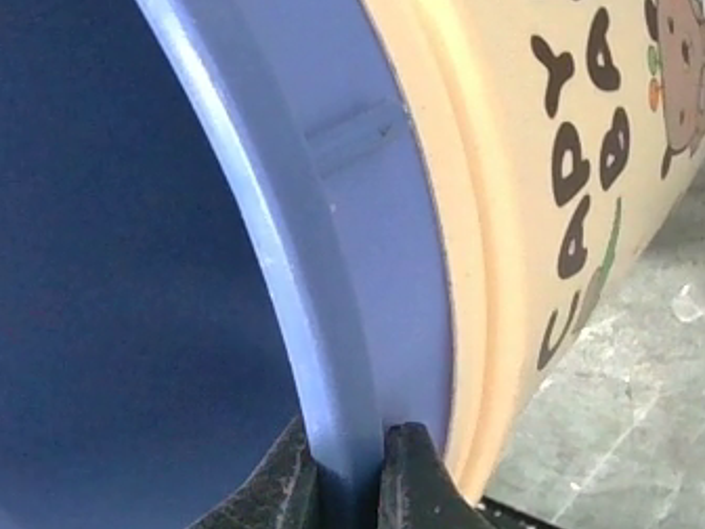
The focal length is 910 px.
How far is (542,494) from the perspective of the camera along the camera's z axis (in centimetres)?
44.7

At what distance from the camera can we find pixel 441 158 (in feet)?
0.443

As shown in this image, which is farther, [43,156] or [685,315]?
[685,315]

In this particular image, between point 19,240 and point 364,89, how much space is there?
18.7cm

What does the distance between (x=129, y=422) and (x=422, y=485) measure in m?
0.175

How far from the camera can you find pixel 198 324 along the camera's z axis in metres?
0.274

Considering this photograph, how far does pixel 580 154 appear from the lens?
16.8 cm

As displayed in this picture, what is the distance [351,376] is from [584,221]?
0.243 ft

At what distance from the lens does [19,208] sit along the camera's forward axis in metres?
0.280

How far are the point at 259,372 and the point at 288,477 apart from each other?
15.6 centimetres

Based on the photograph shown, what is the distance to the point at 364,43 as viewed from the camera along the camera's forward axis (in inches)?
4.94

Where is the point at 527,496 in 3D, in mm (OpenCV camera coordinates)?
(89, 118, 453)

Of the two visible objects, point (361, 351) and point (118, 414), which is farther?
point (118, 414)

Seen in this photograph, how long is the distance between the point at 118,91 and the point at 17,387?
0.304 feet

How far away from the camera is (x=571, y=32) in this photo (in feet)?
0.541

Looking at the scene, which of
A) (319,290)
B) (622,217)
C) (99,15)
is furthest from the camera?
(99,15)

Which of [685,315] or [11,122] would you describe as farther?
[685,315]

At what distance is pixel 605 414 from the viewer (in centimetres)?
42.1

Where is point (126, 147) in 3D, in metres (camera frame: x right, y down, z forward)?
(-0.067, -0.034, 0.278)

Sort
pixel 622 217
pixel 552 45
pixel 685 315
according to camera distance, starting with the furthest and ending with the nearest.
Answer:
1. pixel 685 315
2. pixel 622 217
3. pixel 552 45

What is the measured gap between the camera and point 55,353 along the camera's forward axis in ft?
0.907

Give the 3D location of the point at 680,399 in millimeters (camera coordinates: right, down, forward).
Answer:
(148, 61, 399)

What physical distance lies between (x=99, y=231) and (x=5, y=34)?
61 millimetres
